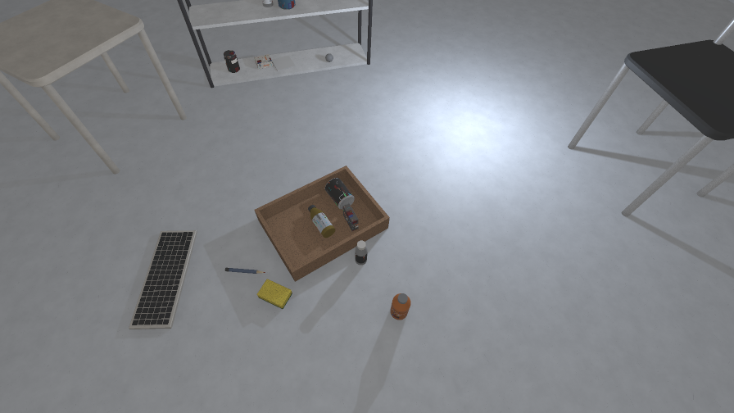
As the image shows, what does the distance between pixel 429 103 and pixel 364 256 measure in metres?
0.943

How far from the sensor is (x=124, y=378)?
108.7cm

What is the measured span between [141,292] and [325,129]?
3.231 ft

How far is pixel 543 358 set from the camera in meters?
1.152

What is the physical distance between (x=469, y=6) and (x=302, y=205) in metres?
1.848

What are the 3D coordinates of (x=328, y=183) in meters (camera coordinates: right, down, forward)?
(-0.149, -0.091, 1.437)

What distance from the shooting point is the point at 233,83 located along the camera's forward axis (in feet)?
6.161

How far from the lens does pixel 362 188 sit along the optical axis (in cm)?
142.3

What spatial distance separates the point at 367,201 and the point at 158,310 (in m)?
0.802

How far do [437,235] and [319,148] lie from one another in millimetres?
651

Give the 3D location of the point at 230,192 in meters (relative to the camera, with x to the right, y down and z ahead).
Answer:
(-0.551, -0.055, 1.484)

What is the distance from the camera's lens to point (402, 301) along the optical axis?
1.118 meters

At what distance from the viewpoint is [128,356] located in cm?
112.1

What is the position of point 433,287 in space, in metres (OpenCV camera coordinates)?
(0.232, 0.281, 1.278)

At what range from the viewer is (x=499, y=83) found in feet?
6.377

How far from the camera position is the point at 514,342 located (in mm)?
1177

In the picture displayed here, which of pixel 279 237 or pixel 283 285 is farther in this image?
pixel 279 237

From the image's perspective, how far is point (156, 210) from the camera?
1427 mm

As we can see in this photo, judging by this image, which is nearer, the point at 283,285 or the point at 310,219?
the point at 283,285

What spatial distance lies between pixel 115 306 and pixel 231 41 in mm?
1551
